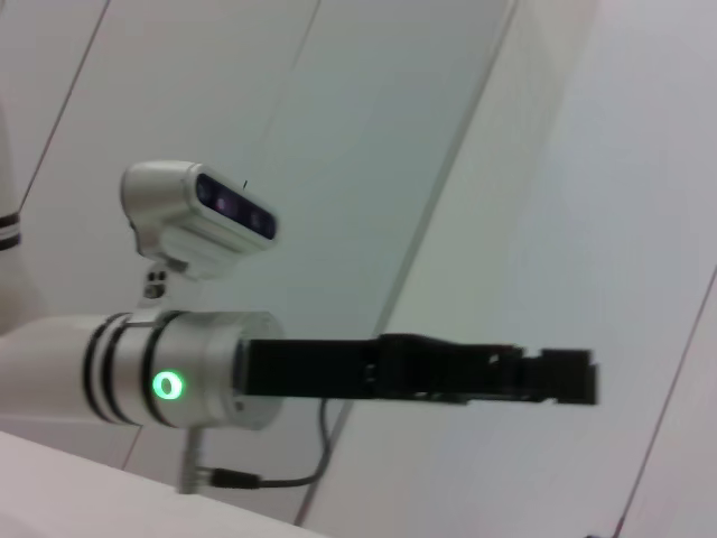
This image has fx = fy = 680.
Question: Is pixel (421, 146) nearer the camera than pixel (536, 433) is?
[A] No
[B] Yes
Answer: [A]

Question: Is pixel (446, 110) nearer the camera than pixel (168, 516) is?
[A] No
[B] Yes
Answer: [A]

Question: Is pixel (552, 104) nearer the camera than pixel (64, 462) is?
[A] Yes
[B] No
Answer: [B]

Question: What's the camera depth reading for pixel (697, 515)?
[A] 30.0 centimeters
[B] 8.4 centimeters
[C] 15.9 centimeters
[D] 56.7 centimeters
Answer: [D]

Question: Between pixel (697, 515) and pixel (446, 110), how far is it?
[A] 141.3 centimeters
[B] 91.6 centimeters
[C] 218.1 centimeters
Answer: [B]

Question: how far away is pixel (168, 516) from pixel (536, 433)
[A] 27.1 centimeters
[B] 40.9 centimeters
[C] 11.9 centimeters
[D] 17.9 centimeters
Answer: [B]

